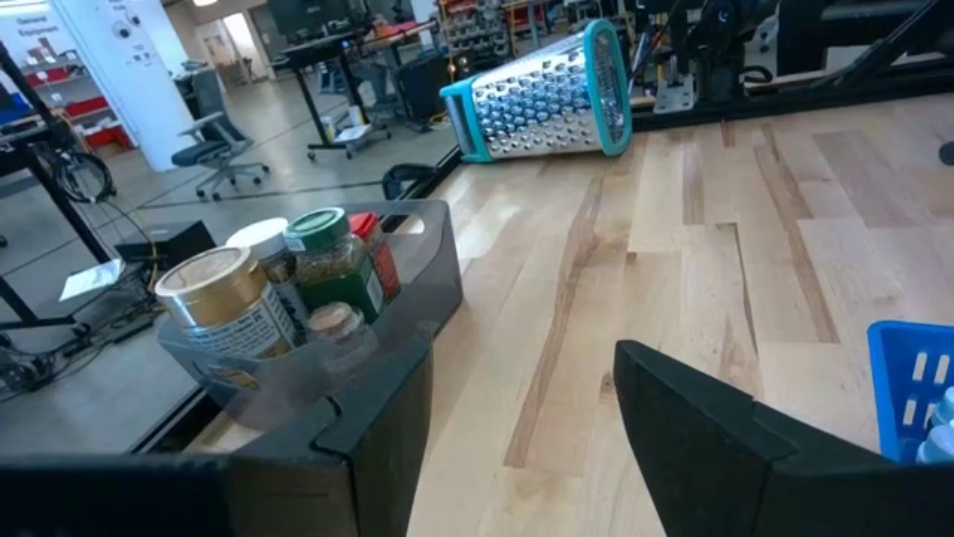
Right now, the blue basket at (913, 348) is 7.9 in from the gripper tips.
The separation between the fingertips and the grey bin at (295, 381) measures 8.1 in.
